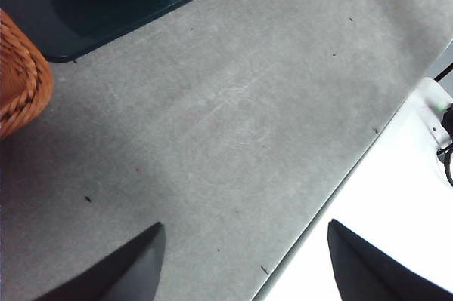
[request] Distance of the brown wicker basket at <26, 74> from the gripper fingertips? Tell me briefly.
[reply] roughly 19.3cm
[request] offset fingertips→the dark tray at <71, 15>, gripper frame, all three axes
Answer in a sentence.
[reply] The dark tray at <71, 15> is 15.8cm to the left, 7.5cm up and 22.5cm forward.
